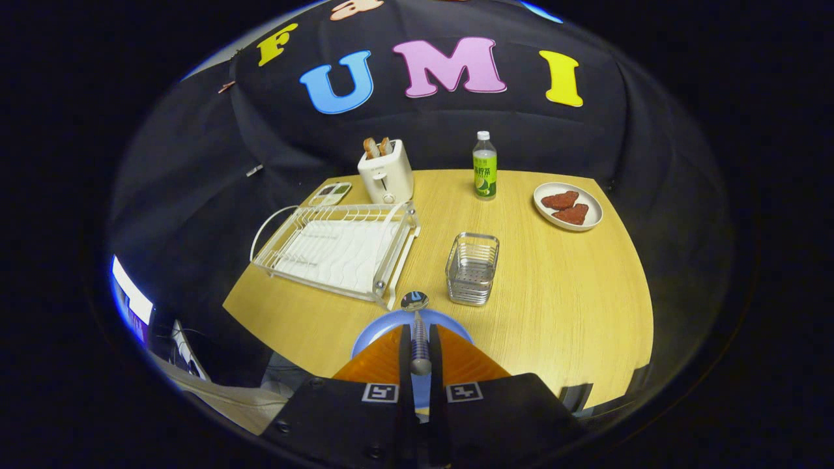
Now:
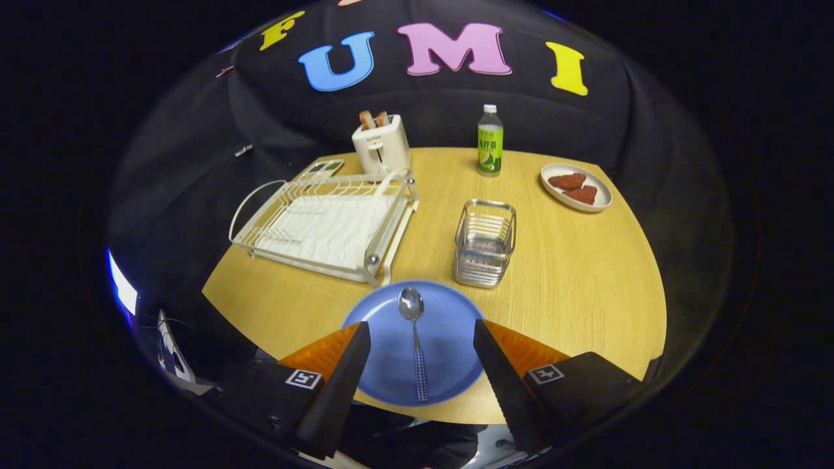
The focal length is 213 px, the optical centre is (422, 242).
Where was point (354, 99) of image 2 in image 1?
[357, 121]
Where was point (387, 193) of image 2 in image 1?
[392, 220]
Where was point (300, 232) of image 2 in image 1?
[315, 255]
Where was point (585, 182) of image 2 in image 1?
[577, 200]
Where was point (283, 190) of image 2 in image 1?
[297, 215]
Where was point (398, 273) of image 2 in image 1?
[402, 292]
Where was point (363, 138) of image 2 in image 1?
[367, 168]
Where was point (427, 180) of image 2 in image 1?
[428, 205]
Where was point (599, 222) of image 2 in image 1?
[588, 240]
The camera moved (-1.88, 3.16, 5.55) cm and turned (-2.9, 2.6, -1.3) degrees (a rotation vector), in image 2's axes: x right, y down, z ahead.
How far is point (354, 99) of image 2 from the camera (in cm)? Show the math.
Match in image 1: (357, 121)
Lens distortion: too large to triangulate
Depth ≈ 57.5 cm
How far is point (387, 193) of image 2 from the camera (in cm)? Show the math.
Match in image 1: (392, 220)
Lens distortion: too large to triangulate
Depth ≈ 47.0 cm
